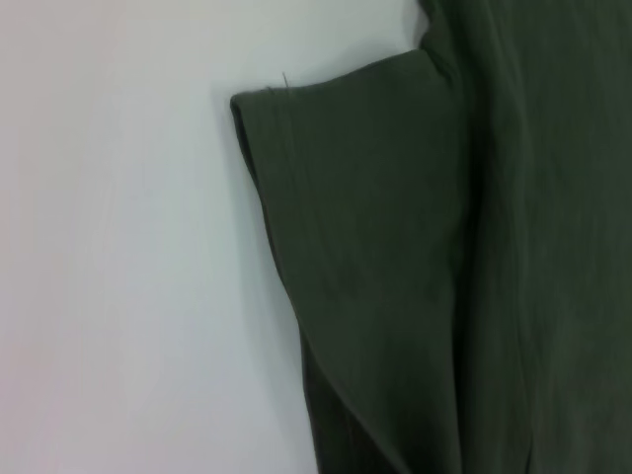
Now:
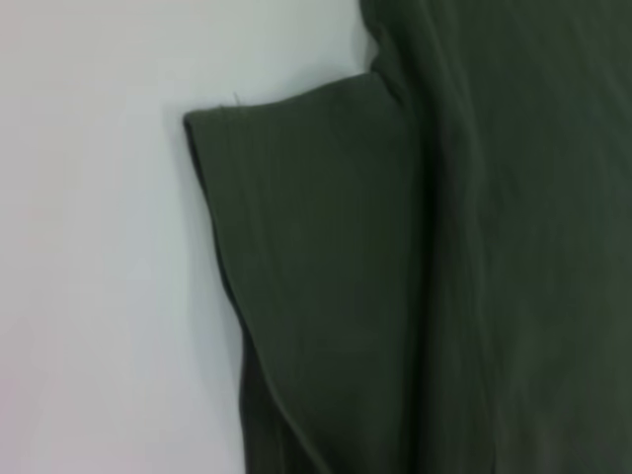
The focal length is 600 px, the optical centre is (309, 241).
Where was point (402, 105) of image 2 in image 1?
[452, 85]
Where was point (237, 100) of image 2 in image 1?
[285, 80]
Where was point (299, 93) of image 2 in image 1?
[347, 72]
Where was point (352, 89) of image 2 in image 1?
[401, 68]
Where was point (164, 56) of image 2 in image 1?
[211, 34]
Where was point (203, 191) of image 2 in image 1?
[252, 176]
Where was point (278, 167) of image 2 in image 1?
[327, 151]
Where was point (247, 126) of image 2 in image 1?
[295, 108]
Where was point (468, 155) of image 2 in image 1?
[520, 138]
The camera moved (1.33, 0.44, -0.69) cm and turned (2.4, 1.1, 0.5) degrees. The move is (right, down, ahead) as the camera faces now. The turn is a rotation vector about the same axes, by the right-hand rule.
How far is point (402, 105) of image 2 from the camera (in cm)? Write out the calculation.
Match in image 1: (452, 85)
Lens distortion: small
Corrected for the turn = (452, 85) rotated by (-2.4, -1.1, -0.5) degrees = (437, 111)
Disparity in x = 437 - 402 = 35 px
Pixels from centre = 437 - 309 = 128 px
Depth = (focal length × move right - pixels from centre × move ahead) / disparity = (600 × 1.33 - 128 × (-0.69)) / 35 = (798 - (-88.32)) / 35 = 886.32 / 35 = 25.3 cm
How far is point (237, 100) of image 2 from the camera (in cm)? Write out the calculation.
Match in image 1: (285, 80)
Lens distortion: small
Corrected for the turn = (285, 80) rotated by (-2.4, -1.1, -0.5) degrees = (272, 107)
Disparity in x = 272 - 237 = 35 px
Pixels from centre = 272 - 309 = -37 px
Depth = (focal length × move right - pixels from centre × move ahead) / disparity = (600 × 1.33 - (-37) × (-0.69)) / 35 = (798 - 25.53) / 35 = 772.47 / 35 = 22.1 cm
